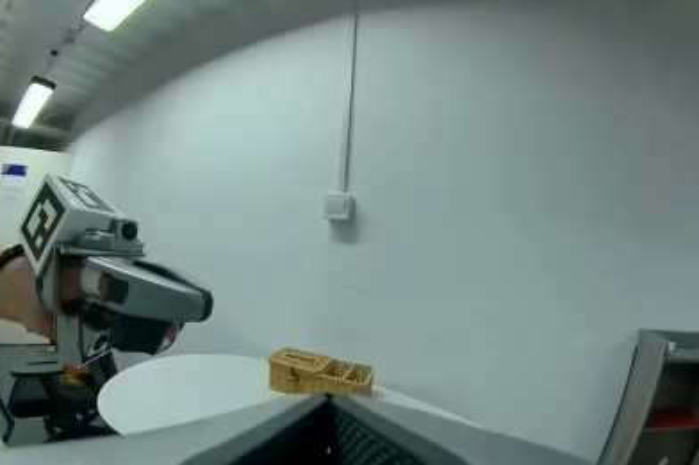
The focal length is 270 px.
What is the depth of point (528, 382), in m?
0.699
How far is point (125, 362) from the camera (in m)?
1.640
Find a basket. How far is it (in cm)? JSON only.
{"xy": [320, 375], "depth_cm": 73.5}
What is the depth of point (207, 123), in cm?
121.3
